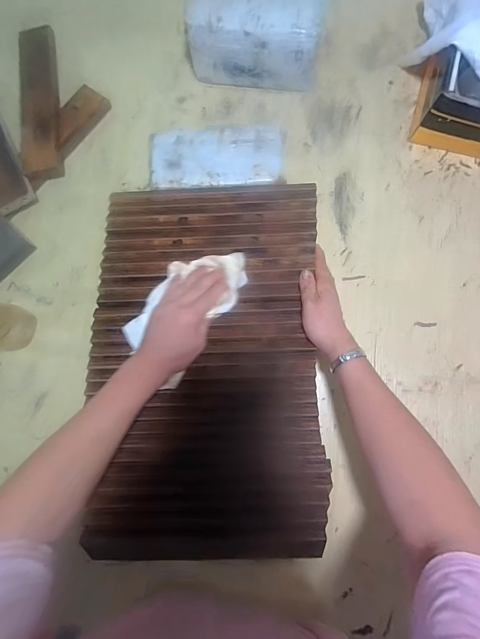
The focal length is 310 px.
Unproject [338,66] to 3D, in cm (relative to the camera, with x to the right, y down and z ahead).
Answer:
(17.9, -46.3, 56.4)

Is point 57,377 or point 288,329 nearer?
point 288,329

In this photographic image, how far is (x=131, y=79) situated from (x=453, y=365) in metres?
0.740

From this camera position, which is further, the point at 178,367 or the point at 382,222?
the point at 382,222

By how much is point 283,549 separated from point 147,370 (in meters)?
0.297

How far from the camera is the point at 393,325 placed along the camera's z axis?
478mm

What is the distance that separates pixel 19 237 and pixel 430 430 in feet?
2.355

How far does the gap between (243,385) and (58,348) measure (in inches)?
12.10

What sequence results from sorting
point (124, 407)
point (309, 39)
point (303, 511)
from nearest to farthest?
point (124, 407), point (303, 511), point (309, 39)

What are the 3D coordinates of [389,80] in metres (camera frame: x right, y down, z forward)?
(0.267, -0.427, 0.552)

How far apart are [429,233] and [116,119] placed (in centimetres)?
57.3

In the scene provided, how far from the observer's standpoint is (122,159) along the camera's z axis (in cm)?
53.7

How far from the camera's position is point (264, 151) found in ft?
1.530

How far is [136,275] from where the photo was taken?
0.452 m

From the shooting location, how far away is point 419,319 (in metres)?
0.480

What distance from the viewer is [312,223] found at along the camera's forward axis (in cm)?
45.4

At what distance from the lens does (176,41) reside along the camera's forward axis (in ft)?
1.912

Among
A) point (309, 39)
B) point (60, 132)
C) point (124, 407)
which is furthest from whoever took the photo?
point (60, 132)

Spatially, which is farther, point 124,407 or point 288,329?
point 288,329

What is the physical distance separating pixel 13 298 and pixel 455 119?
0.751 m

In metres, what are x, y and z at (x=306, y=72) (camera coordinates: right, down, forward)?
(0.109, -0.408, 0.510)

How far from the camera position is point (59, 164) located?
52.3 cm

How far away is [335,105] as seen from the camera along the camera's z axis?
1.800 feet
